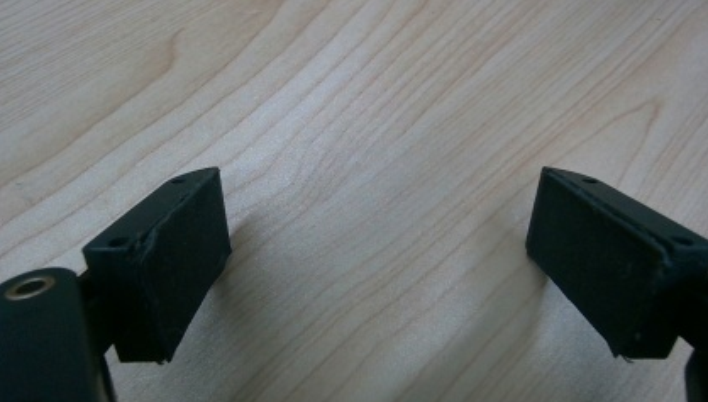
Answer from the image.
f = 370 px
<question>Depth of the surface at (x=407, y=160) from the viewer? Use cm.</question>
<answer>11.2 cm</answer>
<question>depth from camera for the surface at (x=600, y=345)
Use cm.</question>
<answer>9.2 cm</answer>
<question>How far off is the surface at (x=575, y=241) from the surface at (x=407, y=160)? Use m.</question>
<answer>0.051 m</answer>
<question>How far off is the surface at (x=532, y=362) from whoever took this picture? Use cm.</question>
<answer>9.1 cm</answer>
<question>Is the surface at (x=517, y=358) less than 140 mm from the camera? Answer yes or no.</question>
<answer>yes</answer>
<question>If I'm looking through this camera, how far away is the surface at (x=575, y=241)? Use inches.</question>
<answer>3.0 in</answer>
